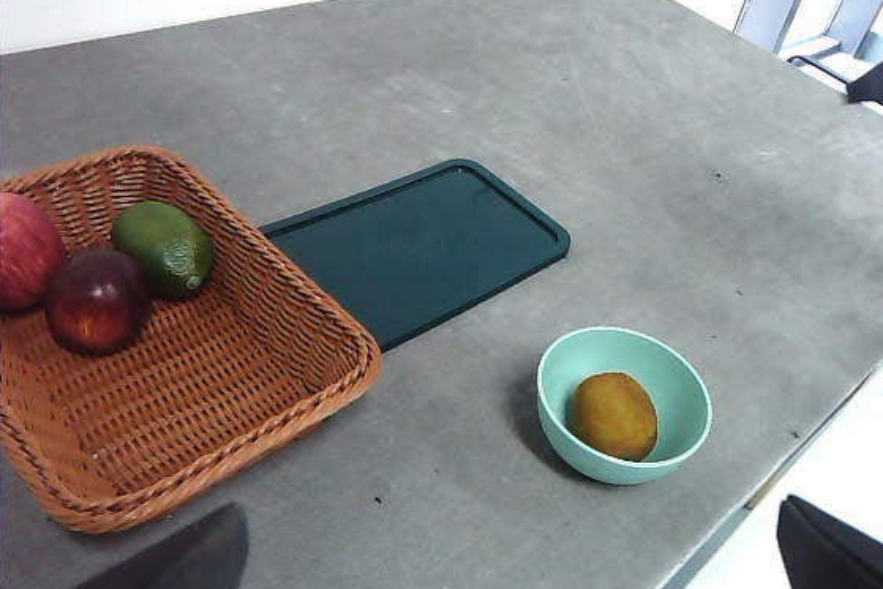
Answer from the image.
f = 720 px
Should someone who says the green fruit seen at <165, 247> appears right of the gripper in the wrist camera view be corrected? yes
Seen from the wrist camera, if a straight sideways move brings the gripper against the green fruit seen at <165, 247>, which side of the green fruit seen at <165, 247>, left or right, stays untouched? left
